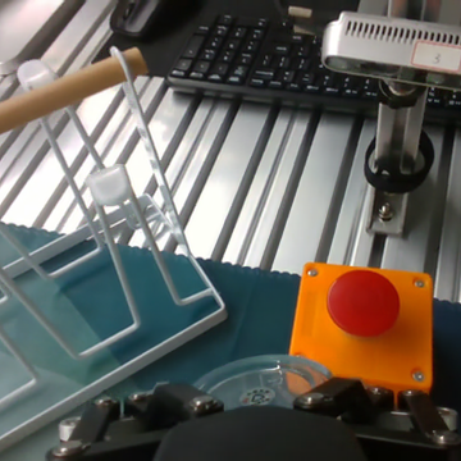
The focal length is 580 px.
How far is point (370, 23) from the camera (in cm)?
29.7
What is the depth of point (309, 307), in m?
0.342
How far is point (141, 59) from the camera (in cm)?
30.8
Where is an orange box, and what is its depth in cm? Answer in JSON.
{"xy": [363, 322], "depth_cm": 31.0}
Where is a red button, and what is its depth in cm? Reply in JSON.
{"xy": [363, 296], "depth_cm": 31.8}
